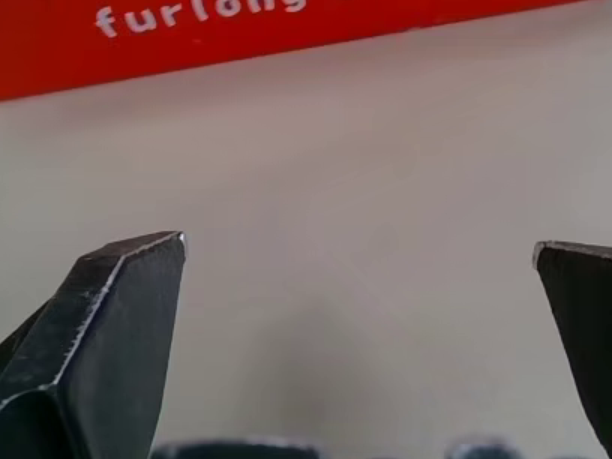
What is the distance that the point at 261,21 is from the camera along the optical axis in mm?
182

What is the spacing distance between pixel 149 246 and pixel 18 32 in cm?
12.0

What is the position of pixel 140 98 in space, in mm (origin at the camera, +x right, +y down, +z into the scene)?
(-52, -41, 187)

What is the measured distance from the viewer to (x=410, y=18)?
0.619 ft

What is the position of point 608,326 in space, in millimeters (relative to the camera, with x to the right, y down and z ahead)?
(42, 13, 80)

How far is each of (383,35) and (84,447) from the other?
162mm

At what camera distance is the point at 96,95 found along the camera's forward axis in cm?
18.9

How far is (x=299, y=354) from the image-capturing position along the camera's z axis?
0.382 feet

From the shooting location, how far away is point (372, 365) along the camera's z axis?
0.114m

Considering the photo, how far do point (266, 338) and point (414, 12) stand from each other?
122 millimetres

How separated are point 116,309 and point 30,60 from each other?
140mm

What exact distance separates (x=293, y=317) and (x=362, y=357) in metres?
0.017

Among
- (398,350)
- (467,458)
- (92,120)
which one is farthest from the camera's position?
(92,120)

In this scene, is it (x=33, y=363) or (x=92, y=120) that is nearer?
(x=33, y=363)

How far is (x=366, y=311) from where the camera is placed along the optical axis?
0.122 metres

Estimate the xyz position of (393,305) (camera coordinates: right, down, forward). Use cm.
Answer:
(1.8, 1.6, 12.2)

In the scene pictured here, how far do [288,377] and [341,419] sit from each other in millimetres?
13

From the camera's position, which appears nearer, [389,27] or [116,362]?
[116,362]

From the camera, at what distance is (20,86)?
0.188 metres

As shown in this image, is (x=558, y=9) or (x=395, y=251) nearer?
(x=395, y=251)

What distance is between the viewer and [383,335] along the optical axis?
11.7 cm

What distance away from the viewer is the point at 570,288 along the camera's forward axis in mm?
91

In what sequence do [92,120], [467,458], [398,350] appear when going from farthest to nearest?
[92,120], [398,350], [467,458]
